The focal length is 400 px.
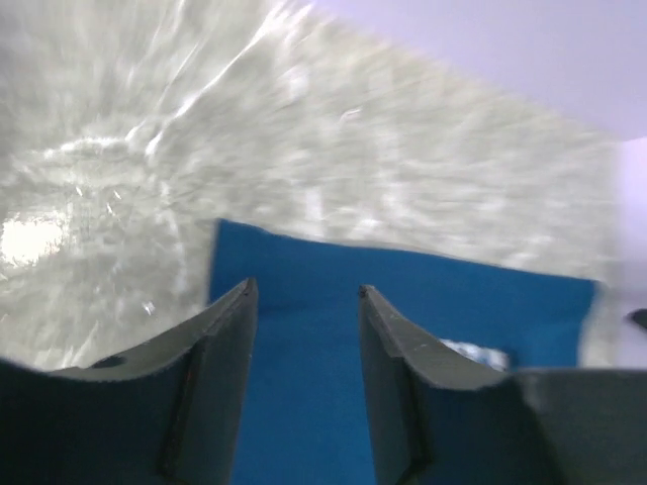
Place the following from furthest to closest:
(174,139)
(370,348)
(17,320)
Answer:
1. (174,139)
2. (17,320)
3. (370,348)

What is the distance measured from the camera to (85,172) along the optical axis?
268 mm

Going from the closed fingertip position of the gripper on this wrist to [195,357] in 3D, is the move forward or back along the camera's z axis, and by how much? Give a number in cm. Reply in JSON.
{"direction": "back", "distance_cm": 6.6}

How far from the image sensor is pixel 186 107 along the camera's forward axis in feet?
0.998

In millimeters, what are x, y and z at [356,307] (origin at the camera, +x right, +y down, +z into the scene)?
(33, 60, 379)

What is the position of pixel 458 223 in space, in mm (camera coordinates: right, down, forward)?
(163, -26, 473)

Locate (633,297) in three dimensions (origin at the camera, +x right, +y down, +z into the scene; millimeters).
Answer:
(557, 94, 700)

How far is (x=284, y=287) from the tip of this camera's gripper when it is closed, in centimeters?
19.3

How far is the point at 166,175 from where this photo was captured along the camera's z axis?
0.296 m

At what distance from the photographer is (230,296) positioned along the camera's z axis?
0.128 m

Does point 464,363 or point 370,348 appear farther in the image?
point 370,348

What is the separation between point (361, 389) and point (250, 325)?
280mm

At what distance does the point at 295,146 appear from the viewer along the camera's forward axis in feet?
1.166

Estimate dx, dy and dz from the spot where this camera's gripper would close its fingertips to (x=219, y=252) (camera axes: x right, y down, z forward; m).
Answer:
(-0.076, -0.012, 0.168)

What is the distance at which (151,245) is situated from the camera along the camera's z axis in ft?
0.952

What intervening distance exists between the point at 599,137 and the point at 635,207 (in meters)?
0.150

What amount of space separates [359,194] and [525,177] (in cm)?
29.6

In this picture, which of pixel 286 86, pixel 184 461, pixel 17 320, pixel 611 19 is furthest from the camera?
pixel 611 19

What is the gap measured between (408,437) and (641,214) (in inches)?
33.45

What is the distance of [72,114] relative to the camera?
0.866 feet

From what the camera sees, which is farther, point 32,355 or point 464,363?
point 32,355

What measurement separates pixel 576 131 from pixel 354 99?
0.449 metres

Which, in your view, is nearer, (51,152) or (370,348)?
(370,348)

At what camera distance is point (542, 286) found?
55.6 cm

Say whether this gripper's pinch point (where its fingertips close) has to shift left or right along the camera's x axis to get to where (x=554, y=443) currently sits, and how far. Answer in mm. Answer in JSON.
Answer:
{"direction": "right", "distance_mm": 24}

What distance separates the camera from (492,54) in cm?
45.0

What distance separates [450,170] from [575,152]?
308 millimetres
